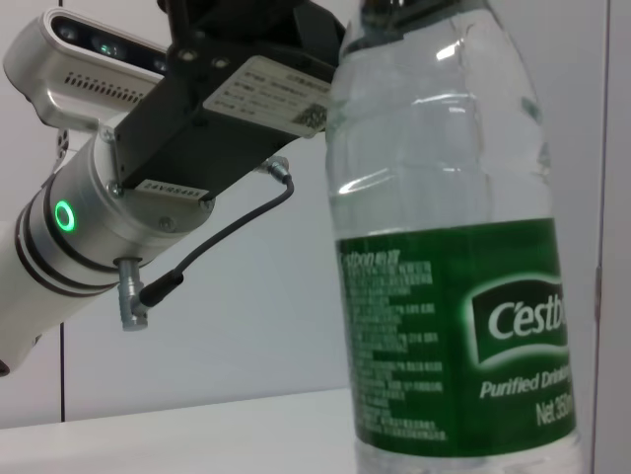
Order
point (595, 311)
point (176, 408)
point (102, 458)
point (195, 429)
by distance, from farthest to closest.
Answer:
1. point (176, 408)
2. point (195, 429)
3. point (102, 458)
4. point (595, 311)

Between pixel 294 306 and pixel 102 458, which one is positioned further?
pixel 294 306

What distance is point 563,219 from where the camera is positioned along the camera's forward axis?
54.3 cm

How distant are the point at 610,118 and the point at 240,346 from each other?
1.745ft

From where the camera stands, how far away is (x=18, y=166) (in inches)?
27.32

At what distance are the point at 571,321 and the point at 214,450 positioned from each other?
1.219 feet

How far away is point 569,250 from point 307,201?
39.5 centimetres

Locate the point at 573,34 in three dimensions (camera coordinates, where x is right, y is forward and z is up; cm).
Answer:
(22.4, 53.8, 18.2)

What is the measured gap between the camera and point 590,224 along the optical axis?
51.7 centimetres

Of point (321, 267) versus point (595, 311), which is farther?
point (321, 267)

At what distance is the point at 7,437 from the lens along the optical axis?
2.090 ft

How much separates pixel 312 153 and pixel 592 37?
410 millimetres

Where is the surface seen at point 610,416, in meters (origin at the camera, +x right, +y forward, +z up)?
(0.238, 0.499, -0.147)

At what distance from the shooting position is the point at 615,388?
494 mm

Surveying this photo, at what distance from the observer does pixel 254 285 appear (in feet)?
2.682

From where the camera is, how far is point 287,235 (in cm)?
83.2

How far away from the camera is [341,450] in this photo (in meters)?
0.626

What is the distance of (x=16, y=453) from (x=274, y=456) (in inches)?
10.10

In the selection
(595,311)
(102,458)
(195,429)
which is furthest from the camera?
(195,429)

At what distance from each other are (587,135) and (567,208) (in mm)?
66

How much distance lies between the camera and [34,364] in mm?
707

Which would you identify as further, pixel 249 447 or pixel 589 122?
pixel 249 447

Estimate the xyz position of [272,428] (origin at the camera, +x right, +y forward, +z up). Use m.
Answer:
(-0.057, 0.686, -0.217)
